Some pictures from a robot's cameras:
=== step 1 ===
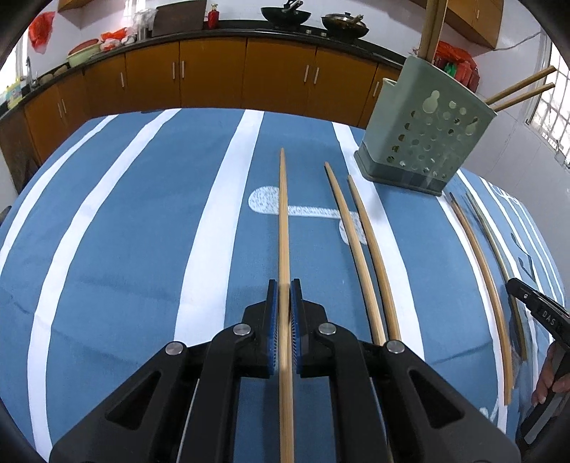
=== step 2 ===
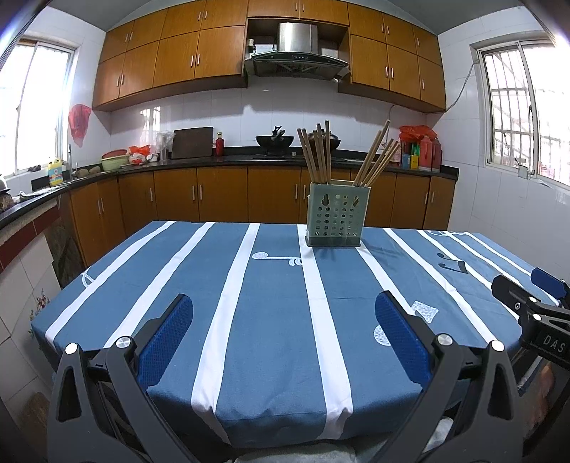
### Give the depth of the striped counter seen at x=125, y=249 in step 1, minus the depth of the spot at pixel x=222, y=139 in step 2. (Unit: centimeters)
-178 cm

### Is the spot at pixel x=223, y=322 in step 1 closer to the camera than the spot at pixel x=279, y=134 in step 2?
Yes

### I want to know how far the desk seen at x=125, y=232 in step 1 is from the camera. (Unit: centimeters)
14 cm

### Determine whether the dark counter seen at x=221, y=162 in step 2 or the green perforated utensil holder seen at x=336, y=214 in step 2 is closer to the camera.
The green perforated utensil holder

